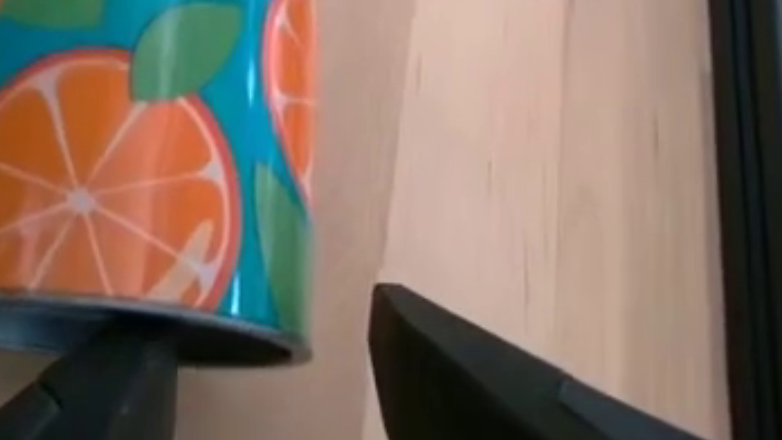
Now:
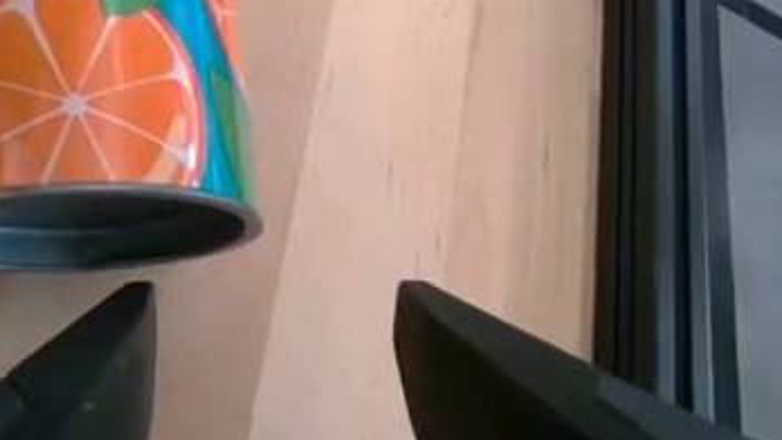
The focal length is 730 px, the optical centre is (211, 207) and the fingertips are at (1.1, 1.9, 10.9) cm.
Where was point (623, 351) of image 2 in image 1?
[763, 350]
